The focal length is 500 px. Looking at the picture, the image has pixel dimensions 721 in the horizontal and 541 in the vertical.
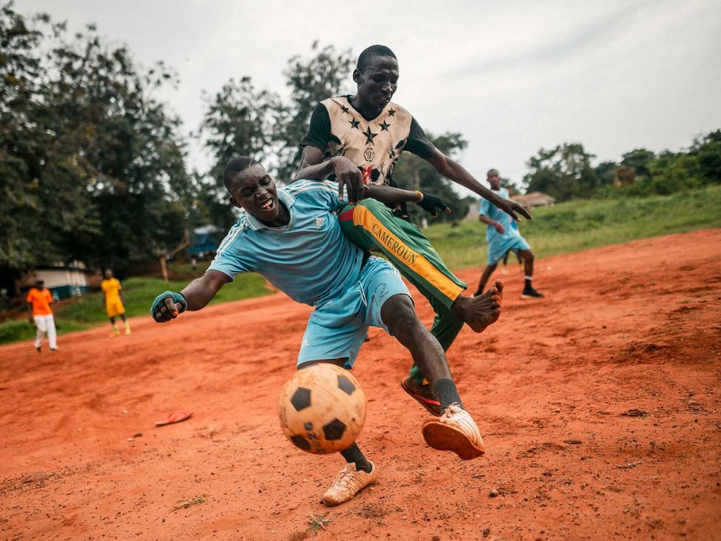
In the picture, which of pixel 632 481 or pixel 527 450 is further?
pixel 527 450

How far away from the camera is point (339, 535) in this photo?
8.31 ft

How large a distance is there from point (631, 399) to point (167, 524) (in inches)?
124

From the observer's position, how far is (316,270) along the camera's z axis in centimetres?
310

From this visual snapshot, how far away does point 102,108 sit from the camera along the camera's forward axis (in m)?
26.3

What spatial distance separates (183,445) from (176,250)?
33711 mm

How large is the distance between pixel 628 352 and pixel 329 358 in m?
2.89

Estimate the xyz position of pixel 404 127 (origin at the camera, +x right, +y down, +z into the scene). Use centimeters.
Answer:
(33, -105, 369)

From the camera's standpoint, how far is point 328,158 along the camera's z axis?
11.6 feet

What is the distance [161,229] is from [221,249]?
31.3 metres

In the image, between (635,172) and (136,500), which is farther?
(635,172)

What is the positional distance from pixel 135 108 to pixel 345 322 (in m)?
30.7

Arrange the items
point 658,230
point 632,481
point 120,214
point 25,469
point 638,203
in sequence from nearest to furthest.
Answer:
point 632,481, point 25,469, point 658,230, point 638,203, point 120,214

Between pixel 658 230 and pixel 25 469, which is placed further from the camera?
pixel 658 230

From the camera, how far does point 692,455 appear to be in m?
2.55

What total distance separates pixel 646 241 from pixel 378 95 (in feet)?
45.8

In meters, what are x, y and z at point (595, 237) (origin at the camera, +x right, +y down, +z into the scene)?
(9.17, -1.30, 19.63)

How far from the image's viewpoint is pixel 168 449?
466 centimetres

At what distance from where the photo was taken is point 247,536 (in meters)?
2.68

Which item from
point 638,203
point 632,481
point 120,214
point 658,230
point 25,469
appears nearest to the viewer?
point 632,481

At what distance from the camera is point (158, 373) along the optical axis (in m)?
8.05

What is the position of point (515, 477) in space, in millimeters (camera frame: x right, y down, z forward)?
(852, 1136, 2758)

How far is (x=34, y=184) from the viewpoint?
18.3 m
